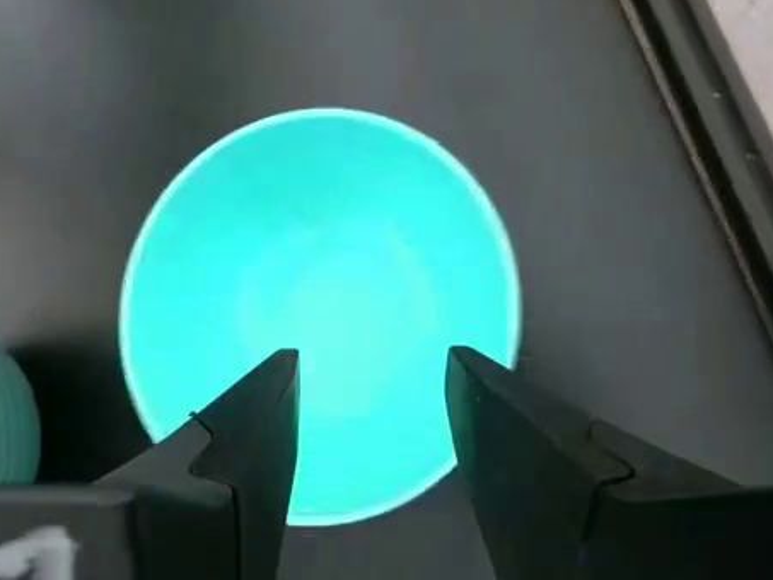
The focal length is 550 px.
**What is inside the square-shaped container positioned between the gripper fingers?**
The container is round rather than square, and it appears to be empty.

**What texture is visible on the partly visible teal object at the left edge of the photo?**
The teal object has fine ridges or lines across its surface.

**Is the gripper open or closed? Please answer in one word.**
Open

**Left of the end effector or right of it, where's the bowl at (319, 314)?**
Left.

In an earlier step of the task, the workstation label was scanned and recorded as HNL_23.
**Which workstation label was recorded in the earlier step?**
The recorded workstation label was HNL_23.

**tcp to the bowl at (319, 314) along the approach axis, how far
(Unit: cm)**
14.4 centimeters.

